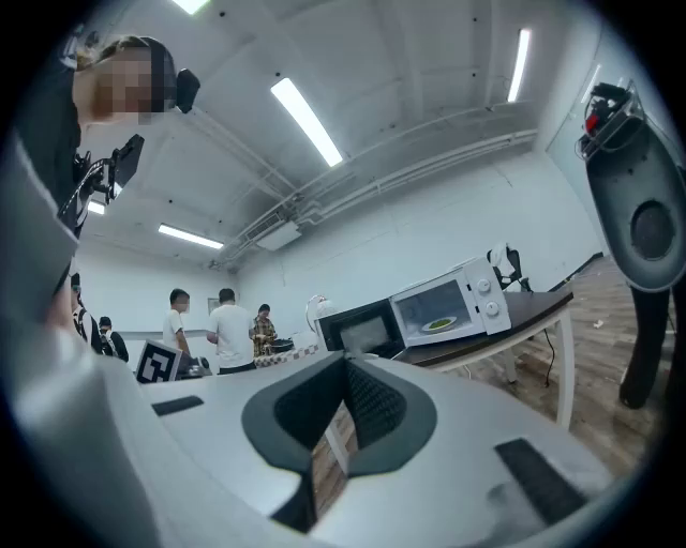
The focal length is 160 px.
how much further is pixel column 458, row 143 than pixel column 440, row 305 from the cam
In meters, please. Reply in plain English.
The difference in camera distance, pixel column 458, row 143 minus pixel column 440, row 305, is 1.33 m.
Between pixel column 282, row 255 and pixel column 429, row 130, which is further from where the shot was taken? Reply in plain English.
From the camera's viewpoint, the farther of pixel column 429, row 130 and pixel column 282, row 255 is pixel column 282, row 255.
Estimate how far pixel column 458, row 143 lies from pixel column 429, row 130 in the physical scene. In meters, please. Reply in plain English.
Pixel column 458, row 143 lies at a distance from pixel column 429, row 130 of about 0.59 m.
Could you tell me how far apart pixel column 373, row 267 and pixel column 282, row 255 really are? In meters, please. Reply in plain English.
Between pixel column 373, row 267 and pixel column 282, row 255, the distance is 2.18 m.
